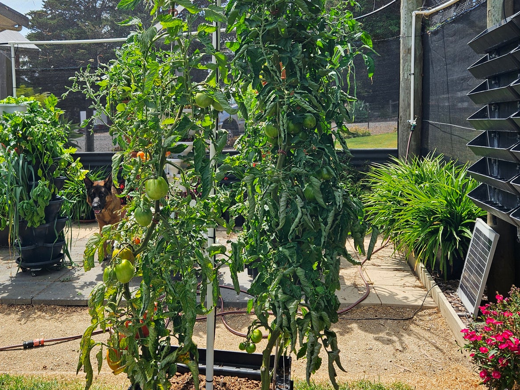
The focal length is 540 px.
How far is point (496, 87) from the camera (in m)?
2.32
